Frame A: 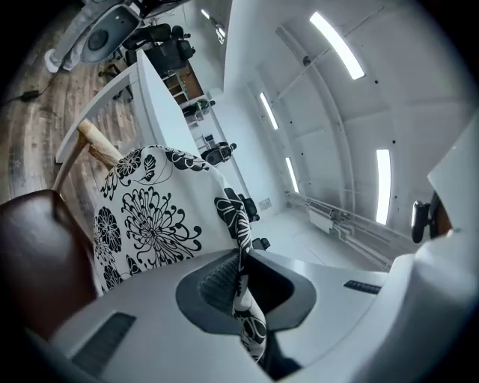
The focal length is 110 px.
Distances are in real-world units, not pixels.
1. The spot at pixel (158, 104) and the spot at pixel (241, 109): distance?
The distance from the spot at pixel (158, 104) to the spot at pixel (241, 109) is 494 cm.
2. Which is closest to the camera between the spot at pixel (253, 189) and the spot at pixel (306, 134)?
Between the spot at pixel (253, 189) and the spot at pixel (306, 134), the one that comes first in depth is the spot at pixel (306, 134).
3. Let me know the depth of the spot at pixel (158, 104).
Looking through the camera, the spot at pixel (158, 104) is about 29 cm away.
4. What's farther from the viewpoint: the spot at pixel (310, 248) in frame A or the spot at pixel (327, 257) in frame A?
Looking at the spot at pixel (310, 248) in frame A and the spot at pixel (327, 257) in frame A, the one further back is the spot at pixel (310, 248) in frame A.
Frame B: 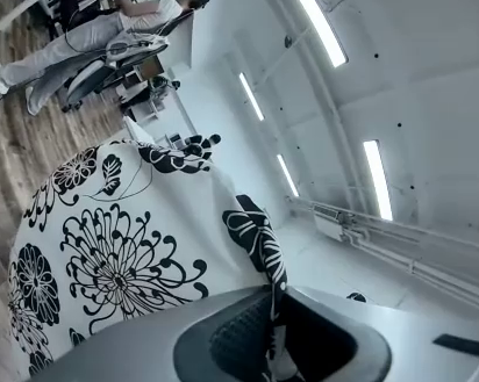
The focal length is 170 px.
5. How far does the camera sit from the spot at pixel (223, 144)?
The spot at pixel (223, 144) is at a depth of 533 cm.
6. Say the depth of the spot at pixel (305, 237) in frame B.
In camera coordinates, the spot at pixel (305, 237) in frame B has a depth of 461 cm.
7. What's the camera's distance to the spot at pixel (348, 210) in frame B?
The estimated depth of the spot at pixel (348, 210) in frame B from the camera is 303 cm.
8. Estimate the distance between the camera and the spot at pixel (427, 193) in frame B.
The spot at pixel (427, 193) in frame B lies at roughly 180 cm from the camera.
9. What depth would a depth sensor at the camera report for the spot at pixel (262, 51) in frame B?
The spot at pixel (262, 51) in frame B lies at roughly 358 cm from the camera.
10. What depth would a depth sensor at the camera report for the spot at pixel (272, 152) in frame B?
The depth of the spot at pixel (272, 152) in frame B is 531 cm.
